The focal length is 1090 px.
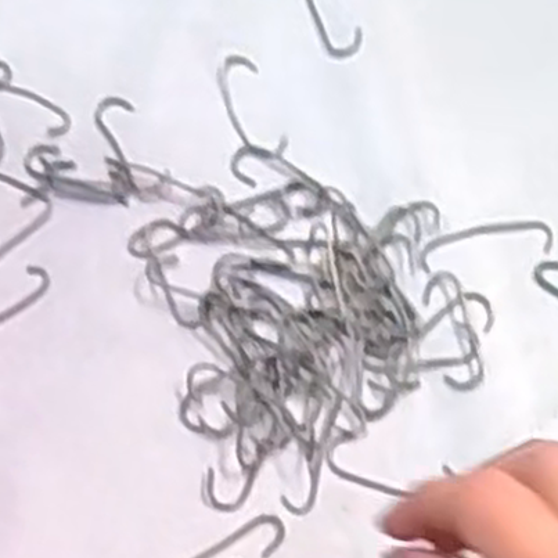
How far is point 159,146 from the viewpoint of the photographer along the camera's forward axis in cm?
43.2

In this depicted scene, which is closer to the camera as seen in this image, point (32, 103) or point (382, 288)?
point (382, 288)

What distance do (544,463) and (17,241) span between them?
221mm

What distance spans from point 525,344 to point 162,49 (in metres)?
0.19

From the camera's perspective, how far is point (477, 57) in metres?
0.44

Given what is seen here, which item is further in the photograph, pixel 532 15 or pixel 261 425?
pixel 532 15

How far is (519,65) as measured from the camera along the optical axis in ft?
1.44

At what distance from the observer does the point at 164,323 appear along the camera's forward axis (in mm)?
403

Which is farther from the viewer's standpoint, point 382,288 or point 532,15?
point 532,15

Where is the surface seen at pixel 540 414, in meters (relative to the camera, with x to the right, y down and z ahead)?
(0.092, 0.048, 0.379)

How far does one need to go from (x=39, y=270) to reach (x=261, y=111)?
0.10 m

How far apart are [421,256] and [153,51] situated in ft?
0.45

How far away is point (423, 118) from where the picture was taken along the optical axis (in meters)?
0.43

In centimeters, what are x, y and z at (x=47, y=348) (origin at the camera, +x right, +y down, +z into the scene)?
(-8.4, 2.6, 40.2)

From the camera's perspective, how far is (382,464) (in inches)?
14.85

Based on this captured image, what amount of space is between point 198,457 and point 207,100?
0.14 metres

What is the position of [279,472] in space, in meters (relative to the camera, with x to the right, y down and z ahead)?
(0.000, 0.068, 0.377)

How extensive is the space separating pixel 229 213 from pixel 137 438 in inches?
3.64

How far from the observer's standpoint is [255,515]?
1.218 feet

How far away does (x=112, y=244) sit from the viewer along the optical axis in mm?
417

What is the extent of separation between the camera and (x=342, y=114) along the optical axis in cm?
43.4
